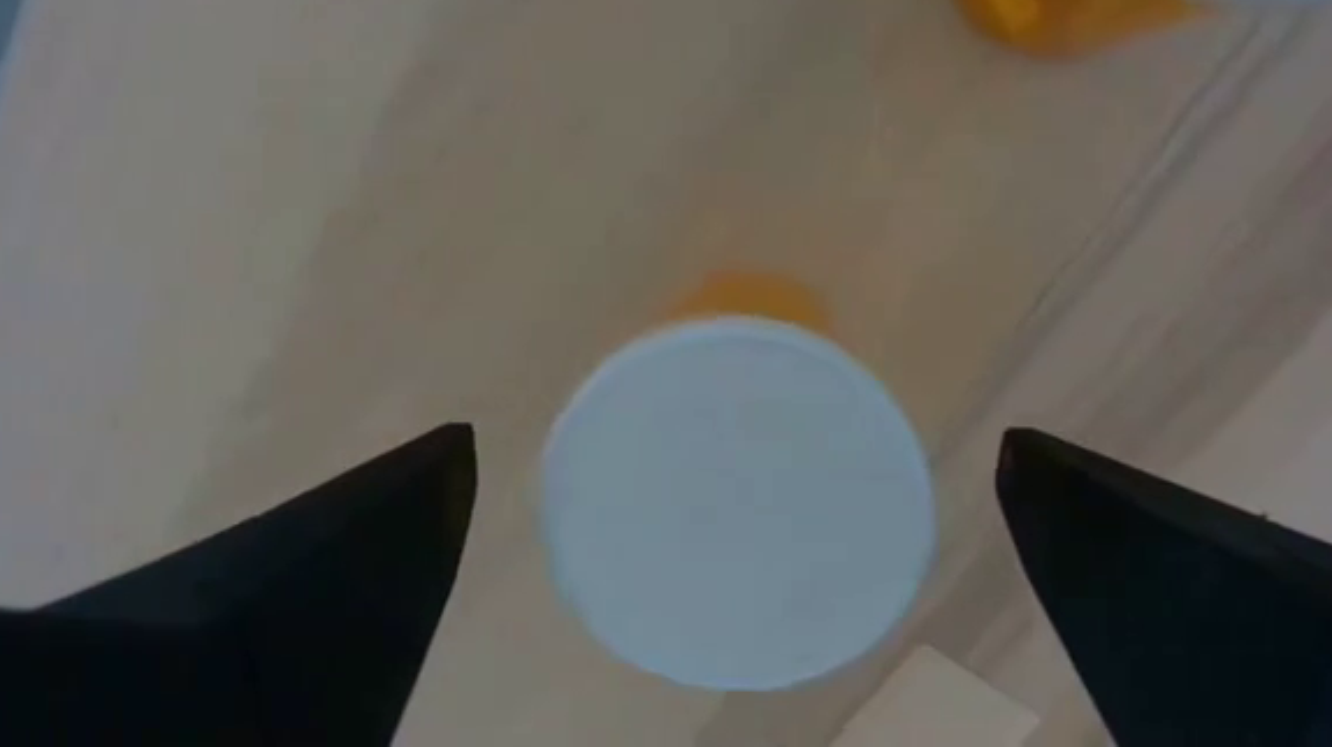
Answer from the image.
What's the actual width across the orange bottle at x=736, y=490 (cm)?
4.2
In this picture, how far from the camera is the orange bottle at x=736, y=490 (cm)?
8.0
